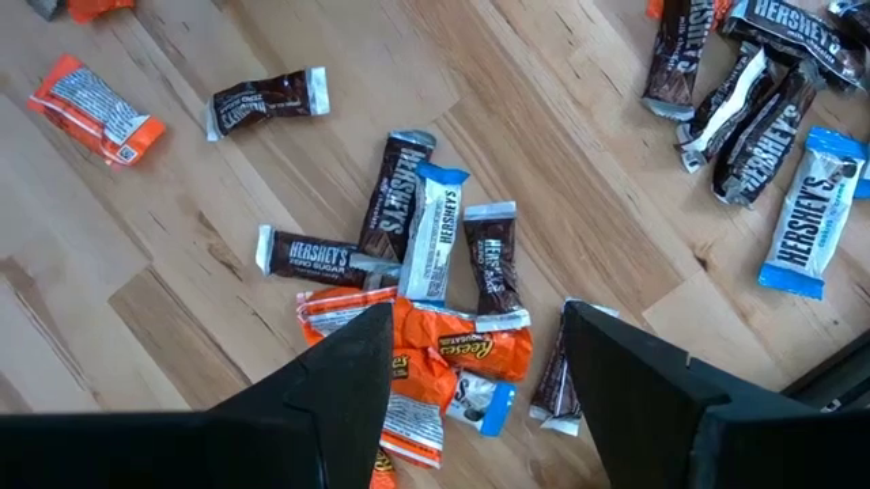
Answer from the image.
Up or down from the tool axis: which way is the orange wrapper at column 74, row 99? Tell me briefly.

You'd move up.

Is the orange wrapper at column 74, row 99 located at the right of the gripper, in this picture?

No.

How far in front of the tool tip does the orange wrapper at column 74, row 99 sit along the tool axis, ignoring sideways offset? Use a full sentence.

In the pointing direction, the distance still to close between the jaws and the orange wrapper at column 74, row 99 is 0.184 meters.

